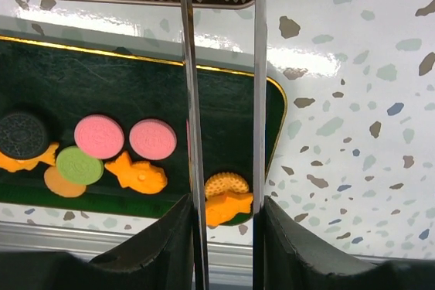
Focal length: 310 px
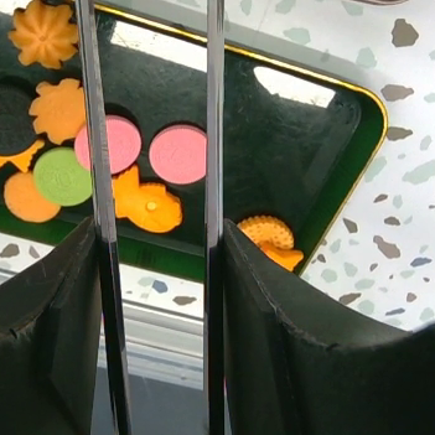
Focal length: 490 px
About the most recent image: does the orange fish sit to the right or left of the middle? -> Left.
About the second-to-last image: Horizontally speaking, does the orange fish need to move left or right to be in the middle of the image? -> Right.
